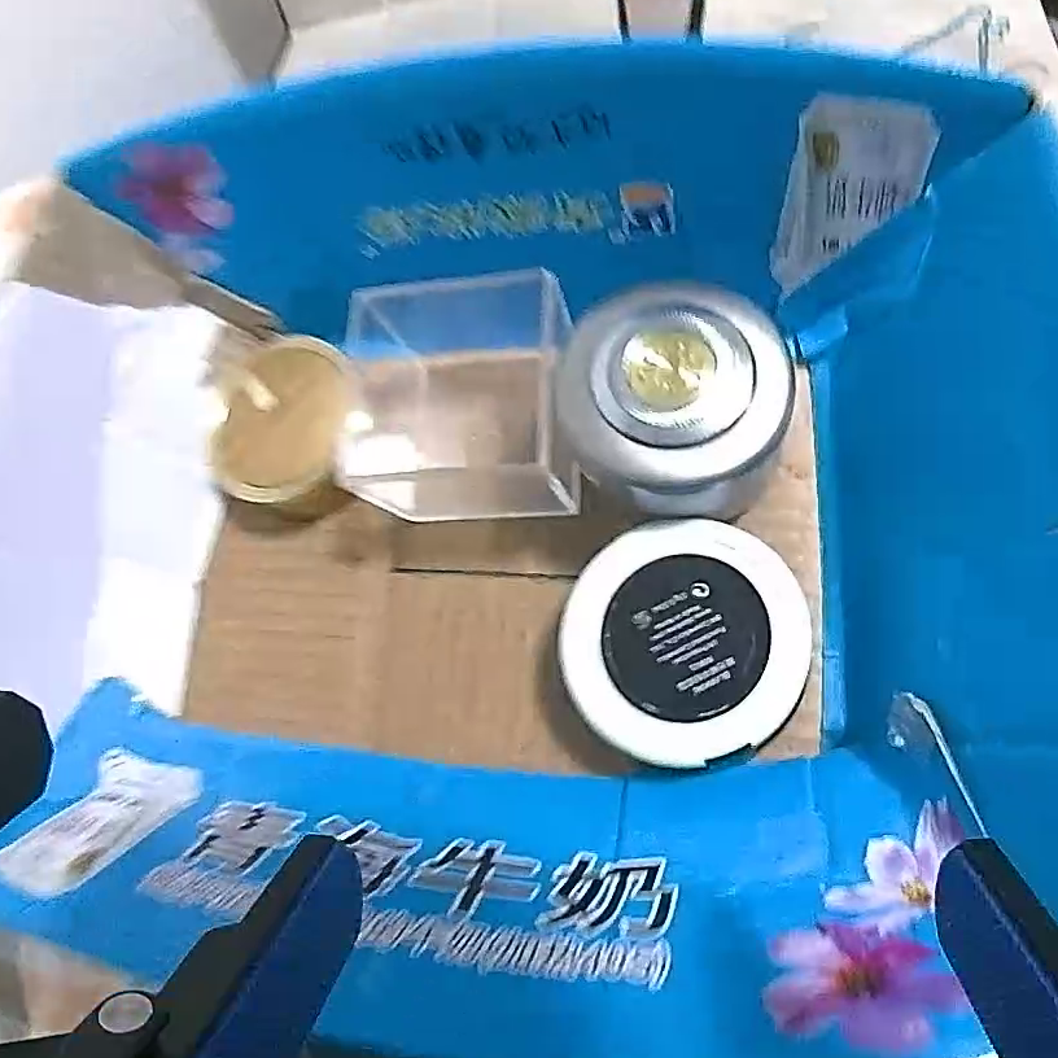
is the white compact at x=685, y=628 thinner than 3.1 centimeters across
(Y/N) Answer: N
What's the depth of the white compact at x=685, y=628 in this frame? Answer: 23.7 centimeters
